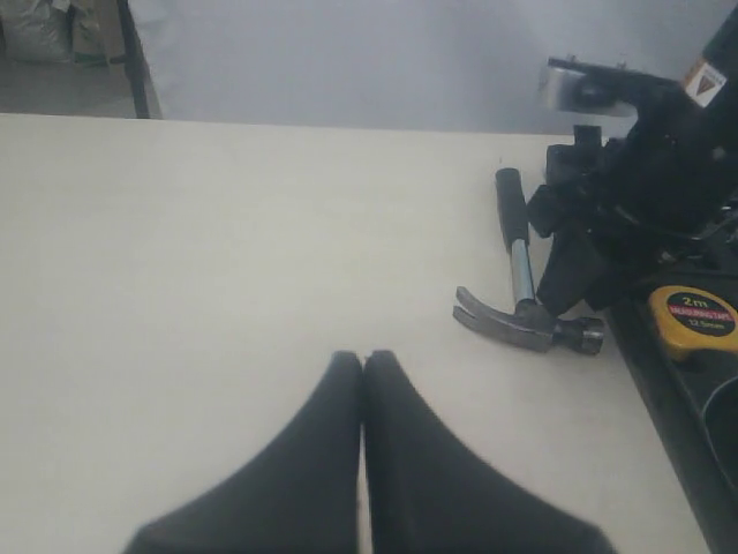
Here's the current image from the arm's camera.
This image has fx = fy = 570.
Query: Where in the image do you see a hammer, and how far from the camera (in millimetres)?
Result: (525, 317), 355 millimeters
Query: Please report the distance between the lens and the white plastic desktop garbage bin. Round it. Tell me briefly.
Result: No white plastic desktop garbage bin in view, so I can't say.
